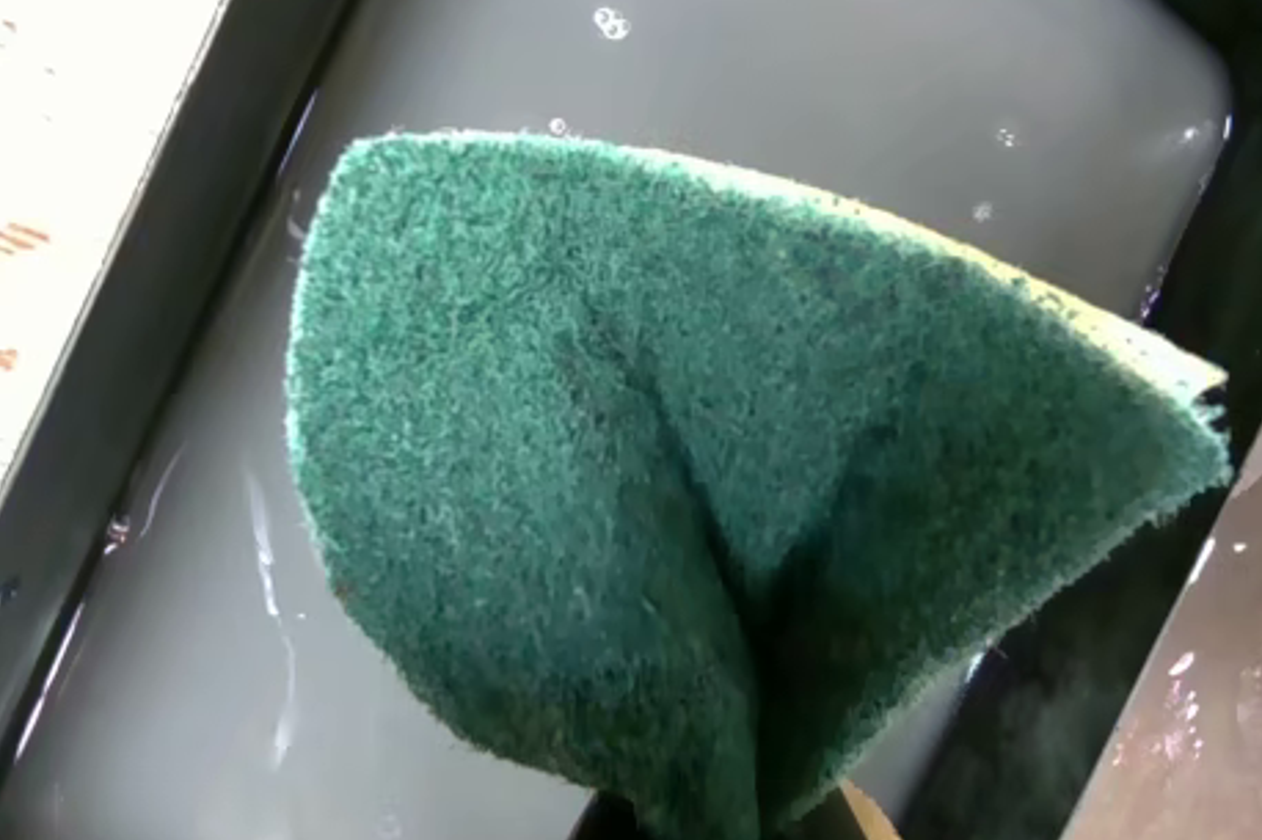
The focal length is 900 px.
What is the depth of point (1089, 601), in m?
0.19
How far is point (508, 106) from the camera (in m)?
0.16
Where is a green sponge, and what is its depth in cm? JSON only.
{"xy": [717, 444], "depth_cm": 7.9}
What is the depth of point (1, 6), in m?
0.13
